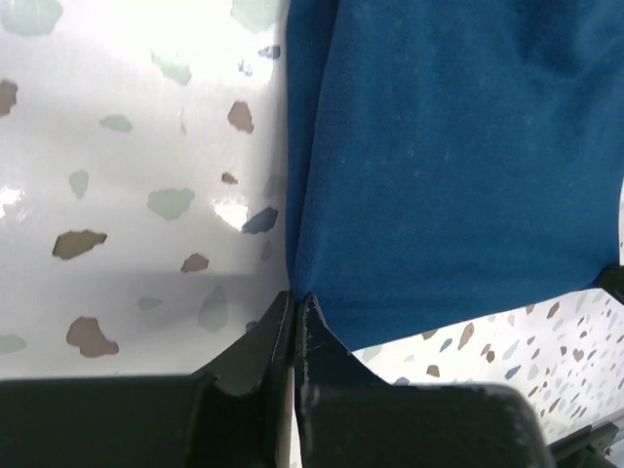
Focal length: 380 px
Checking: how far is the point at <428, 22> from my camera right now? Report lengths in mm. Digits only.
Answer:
147
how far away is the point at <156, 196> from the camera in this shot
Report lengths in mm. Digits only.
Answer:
126
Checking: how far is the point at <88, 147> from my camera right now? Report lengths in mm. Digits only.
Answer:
112
